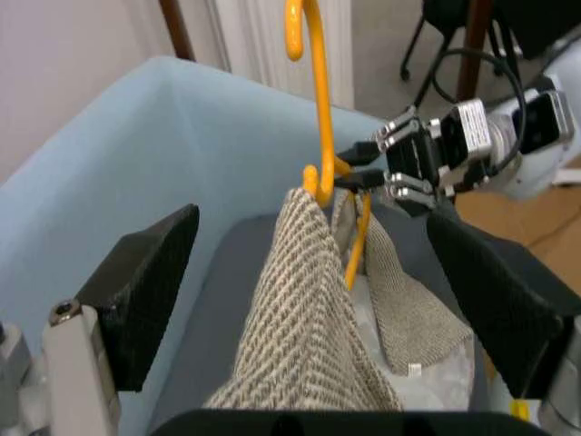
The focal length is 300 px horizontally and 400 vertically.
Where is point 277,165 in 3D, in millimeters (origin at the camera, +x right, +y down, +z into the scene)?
(-26, -105, 749)

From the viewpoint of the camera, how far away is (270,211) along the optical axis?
83.2cm

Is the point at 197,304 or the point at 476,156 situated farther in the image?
the point at 197,304

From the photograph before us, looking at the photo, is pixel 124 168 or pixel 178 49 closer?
pixel 124 168

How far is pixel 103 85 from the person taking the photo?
67.0 centimetres

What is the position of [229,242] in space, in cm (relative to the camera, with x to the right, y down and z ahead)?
(-15.9, 4.5, 80.3)

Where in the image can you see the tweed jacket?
(300, 301)

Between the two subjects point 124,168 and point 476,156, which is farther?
point 124,168

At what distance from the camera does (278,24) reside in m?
1.07

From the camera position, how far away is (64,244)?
45.5 cm

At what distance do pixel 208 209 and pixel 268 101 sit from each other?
0.921 ft

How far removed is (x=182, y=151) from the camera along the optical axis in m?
0.73

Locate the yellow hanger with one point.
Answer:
[321, 91]

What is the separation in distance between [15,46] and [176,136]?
29.4 cm

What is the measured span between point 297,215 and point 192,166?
66.3 cm

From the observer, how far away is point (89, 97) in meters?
0.64

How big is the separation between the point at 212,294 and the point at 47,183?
35.8cm

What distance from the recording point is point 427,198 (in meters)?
0.30

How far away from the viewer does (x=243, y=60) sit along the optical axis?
1166 mm
